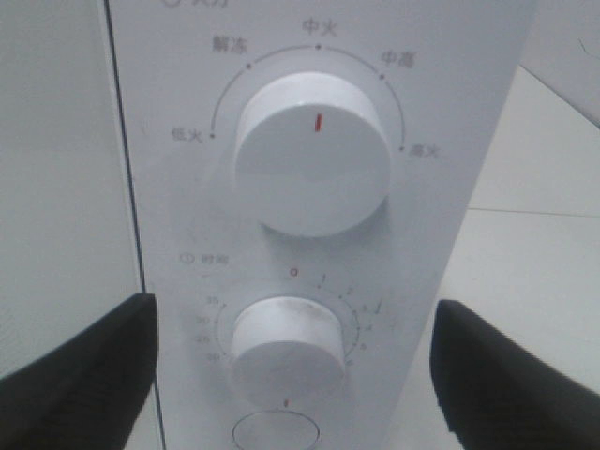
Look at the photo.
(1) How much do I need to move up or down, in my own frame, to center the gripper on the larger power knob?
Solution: Up by 4.6cm
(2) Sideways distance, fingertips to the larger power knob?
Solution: Right by 0.2cm
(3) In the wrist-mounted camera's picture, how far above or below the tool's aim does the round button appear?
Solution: Down by 8.2cm
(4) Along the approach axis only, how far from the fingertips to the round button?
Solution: 4.6cm
